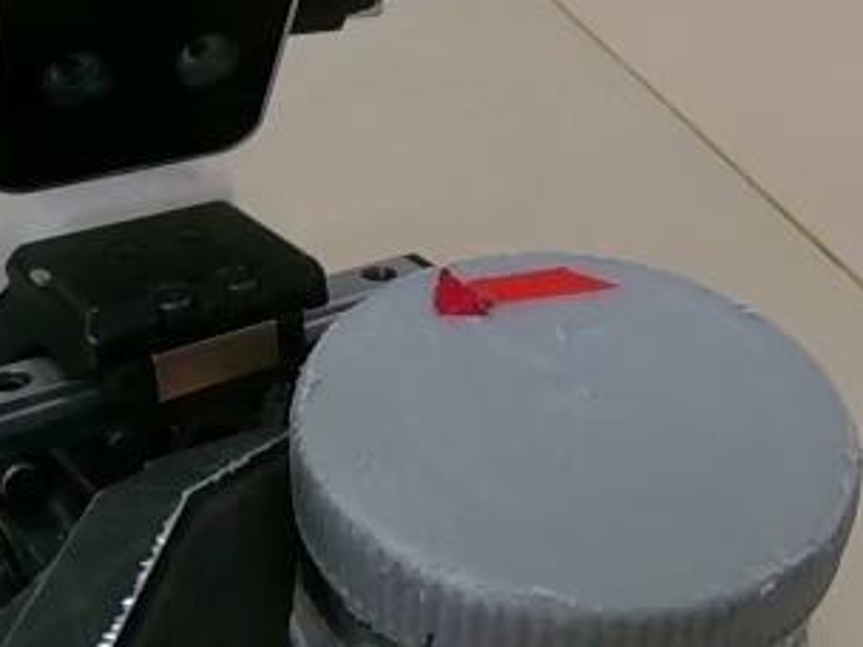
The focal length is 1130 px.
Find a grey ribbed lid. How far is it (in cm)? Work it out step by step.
Position in the image: (580, 492)
Edges: (293, 472), (858, 472)
Apparent size = 858 - 293 = 565 px
Physical size ≈ 4.3 cm
Distance = focal length × physical size / apparent size = 1130 × 4.3 / 565 = 8.6 cm
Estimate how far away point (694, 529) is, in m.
0.082
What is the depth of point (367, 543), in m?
0.079
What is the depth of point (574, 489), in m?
0.084
